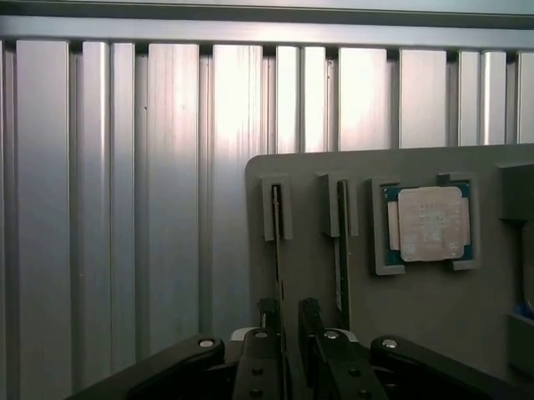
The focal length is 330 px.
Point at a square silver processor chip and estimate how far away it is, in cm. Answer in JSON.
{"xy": [432, 216], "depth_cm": 19.0}
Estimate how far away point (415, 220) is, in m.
0.190
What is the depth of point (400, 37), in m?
0.211
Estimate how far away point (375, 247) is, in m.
0.193
